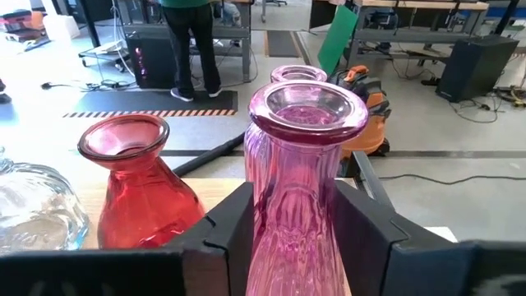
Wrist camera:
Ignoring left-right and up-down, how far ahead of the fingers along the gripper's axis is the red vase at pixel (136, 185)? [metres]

0.028m.

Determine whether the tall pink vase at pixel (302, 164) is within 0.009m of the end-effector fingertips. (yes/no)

No.

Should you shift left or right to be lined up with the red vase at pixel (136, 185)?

Left.

